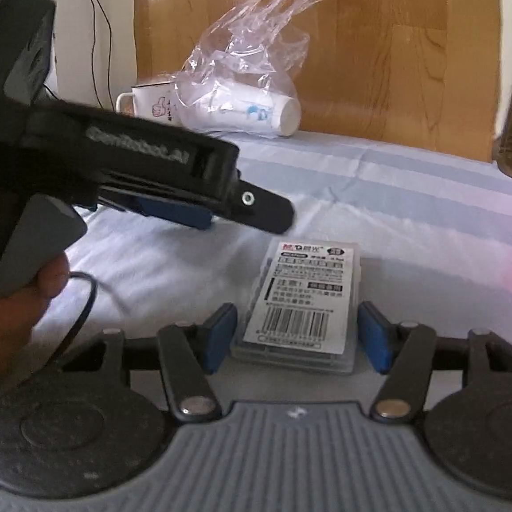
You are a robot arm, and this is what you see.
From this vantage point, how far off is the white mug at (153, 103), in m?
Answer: 0.491 m
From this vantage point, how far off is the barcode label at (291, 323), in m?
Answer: 0.146 m
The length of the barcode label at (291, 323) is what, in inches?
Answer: 1.1 in
